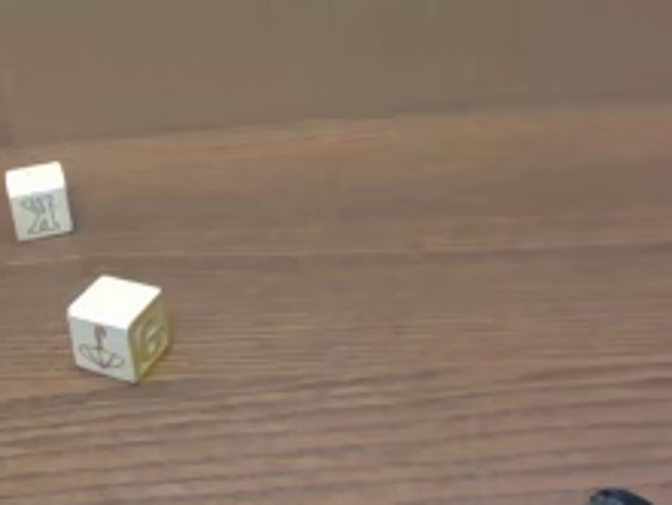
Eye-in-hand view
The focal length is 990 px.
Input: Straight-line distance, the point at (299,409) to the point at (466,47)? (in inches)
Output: 12.1
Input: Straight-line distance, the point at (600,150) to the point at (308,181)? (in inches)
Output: 6.2
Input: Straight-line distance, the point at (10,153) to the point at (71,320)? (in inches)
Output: 9.9
